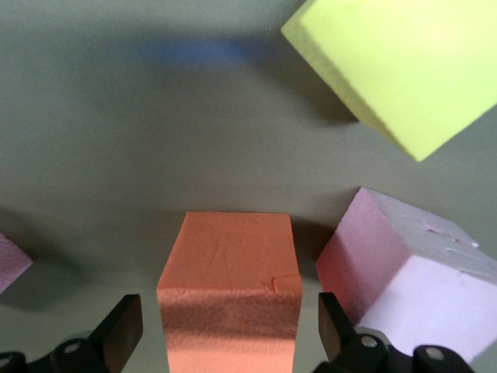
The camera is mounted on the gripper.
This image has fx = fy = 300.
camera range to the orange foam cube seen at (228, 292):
0.120 m
